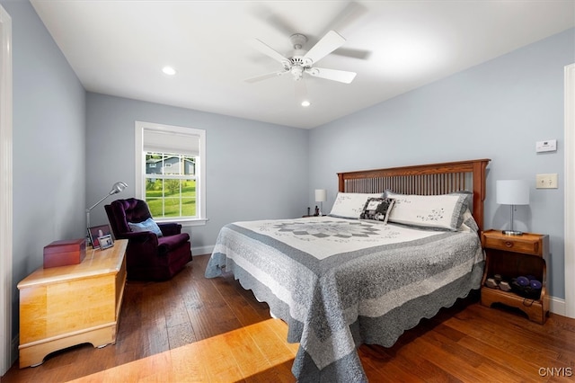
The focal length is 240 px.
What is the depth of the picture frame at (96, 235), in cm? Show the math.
Edges: (95, 225), (98, 247)
Physical size ≈ 21.4 cm
Size in pixels = sqrt((98 - 95)^2 + (247 - 225)^2) = 22 px
Depth = focal length * physical size / size in pixels = 240 * 21.4 / 22 = 233.5 cm
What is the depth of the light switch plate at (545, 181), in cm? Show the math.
Edges: (535, 181), (558, 181)
Physical size ≈ 20.3 cm
Size in pixels = 558 - 535 = 23 px
Depth = focal length * physical size / size in pixels = 240 * 20.3 / 23 = 211.8 cm
